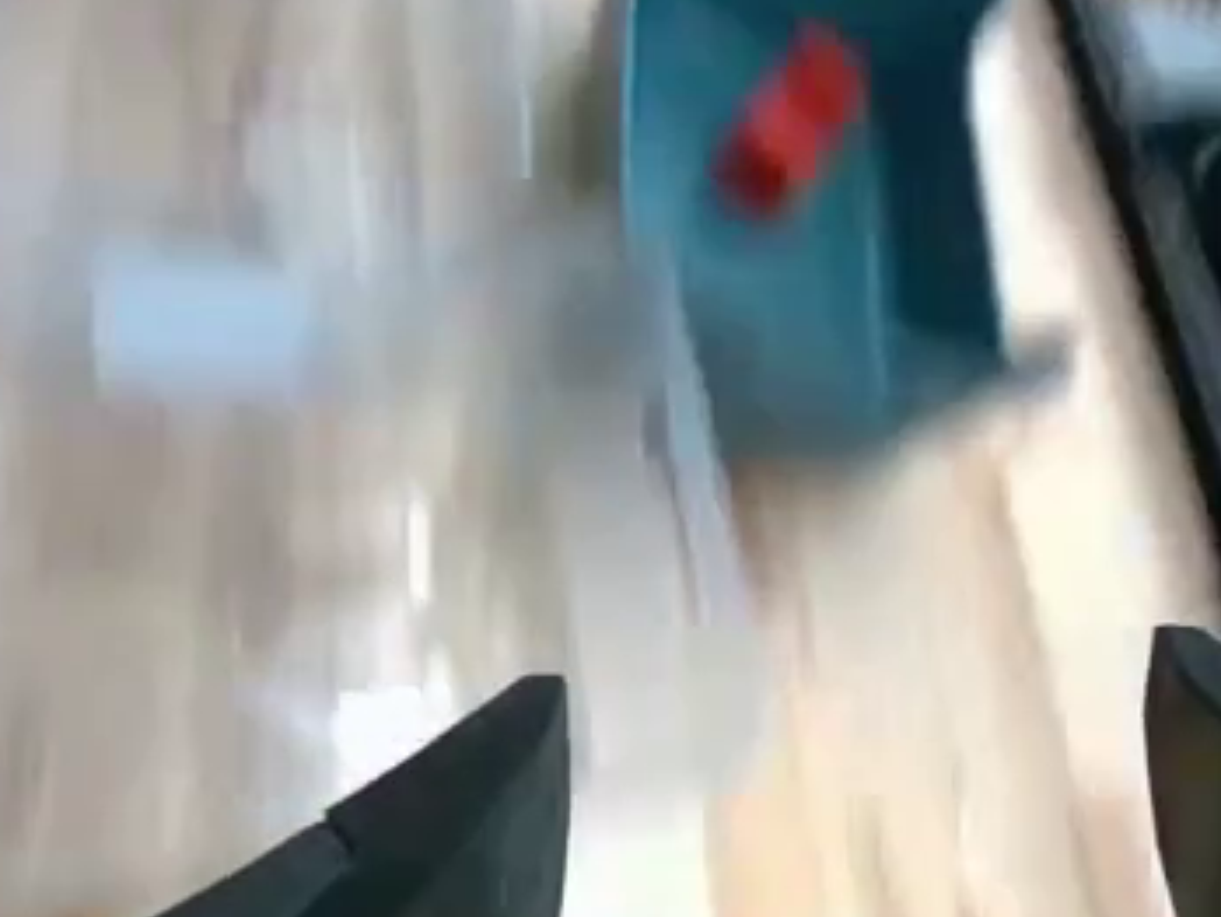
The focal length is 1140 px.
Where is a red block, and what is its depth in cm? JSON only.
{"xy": [785, 113], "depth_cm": 39.9}
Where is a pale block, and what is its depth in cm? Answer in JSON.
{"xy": [201, 316], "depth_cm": 26.8}
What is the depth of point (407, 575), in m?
0.30
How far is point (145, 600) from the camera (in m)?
0.27
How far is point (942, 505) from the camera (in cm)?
39.2
